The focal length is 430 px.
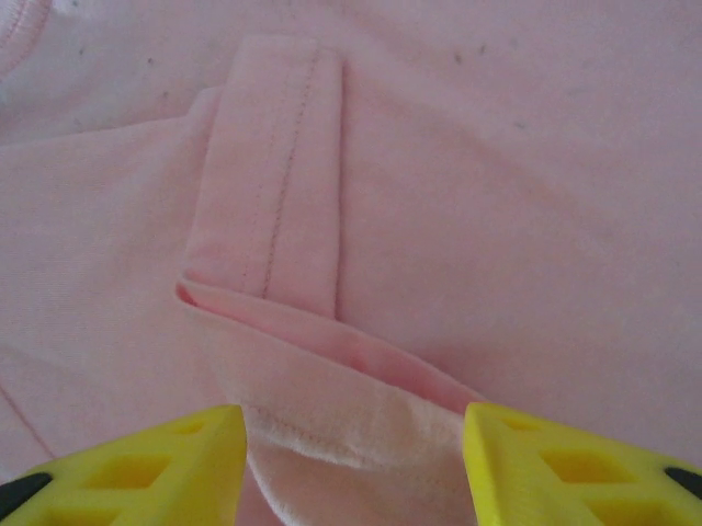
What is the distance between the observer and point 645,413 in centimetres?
10.4

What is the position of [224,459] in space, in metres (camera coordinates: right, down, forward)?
(-0.023, 0.036, 0.080)

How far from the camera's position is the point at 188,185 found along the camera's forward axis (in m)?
0.130

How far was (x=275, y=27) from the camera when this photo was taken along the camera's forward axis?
5.01 inches

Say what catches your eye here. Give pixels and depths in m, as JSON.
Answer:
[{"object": "pink shirt", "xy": [340, 422], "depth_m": 0.101}]

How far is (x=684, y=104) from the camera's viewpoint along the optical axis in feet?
0.350

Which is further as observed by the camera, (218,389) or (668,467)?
(218,389)

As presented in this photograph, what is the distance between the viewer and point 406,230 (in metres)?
0.117

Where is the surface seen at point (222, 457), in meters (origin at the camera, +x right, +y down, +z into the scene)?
(-0.023, 0.035, 0.078)

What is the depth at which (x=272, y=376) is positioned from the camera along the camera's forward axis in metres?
0.106

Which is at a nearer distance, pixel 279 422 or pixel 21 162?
pixel 279 422

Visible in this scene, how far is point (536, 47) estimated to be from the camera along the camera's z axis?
114mm

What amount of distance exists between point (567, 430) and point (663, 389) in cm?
4.8

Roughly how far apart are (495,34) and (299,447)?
11.9 centimetres

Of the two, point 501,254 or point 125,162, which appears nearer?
point 501,254

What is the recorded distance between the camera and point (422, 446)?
0.098m

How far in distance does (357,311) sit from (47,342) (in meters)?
0.099

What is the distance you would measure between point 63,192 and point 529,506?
151 mm
